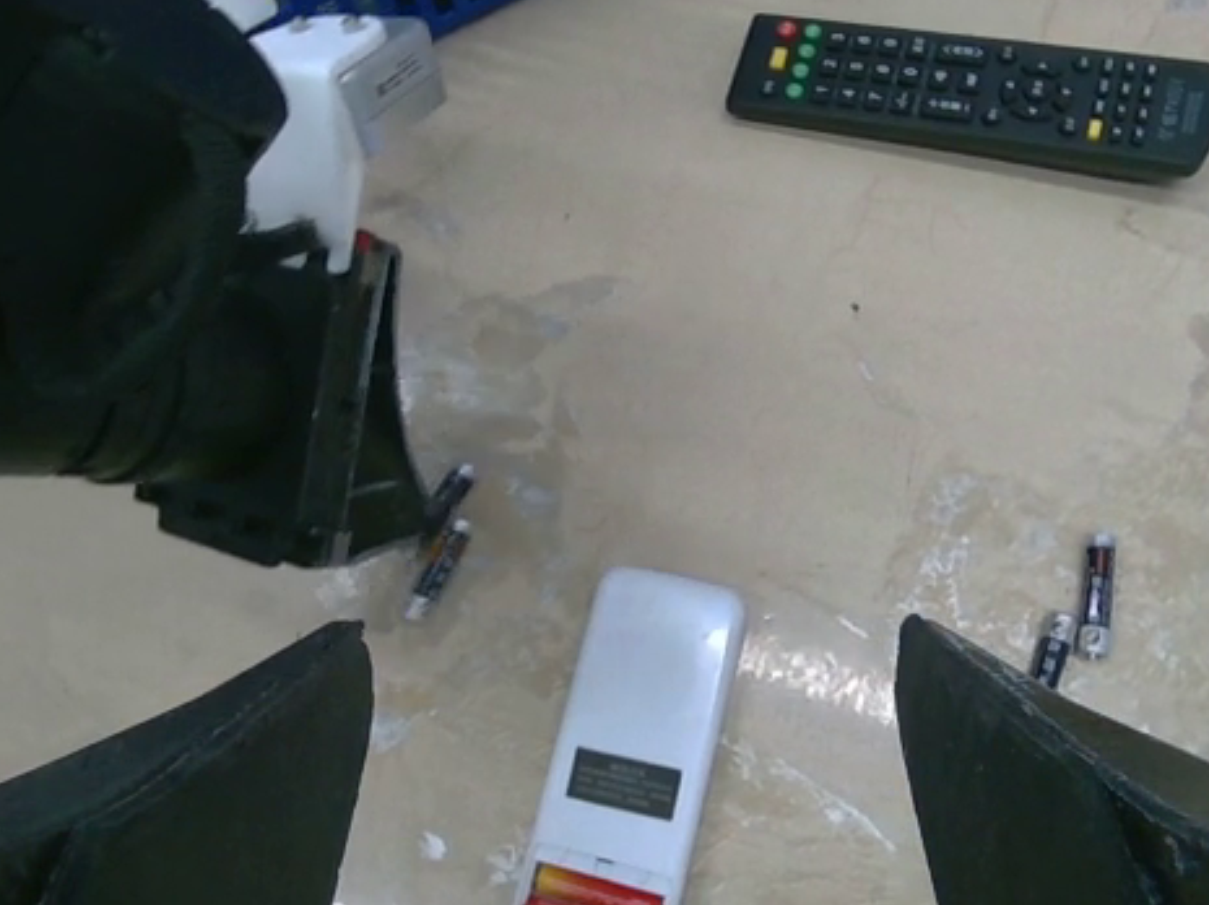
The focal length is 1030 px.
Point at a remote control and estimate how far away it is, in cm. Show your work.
Location: (633, 752)
Edges: (555, 754), (705, 788)
Size in the image = √((705 − 555)² + (788 − 754)²) = 154 px
True size ≈ 5.2 cm
Depth = focal length × true size ÷ size in the image = 1030 × 5.2 ÷ 154 = 34.8 cm
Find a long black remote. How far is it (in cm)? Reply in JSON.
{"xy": [971, 89], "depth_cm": 39.6}
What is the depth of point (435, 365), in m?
0.416
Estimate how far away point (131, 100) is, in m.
0.174
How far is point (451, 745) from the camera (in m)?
0.373
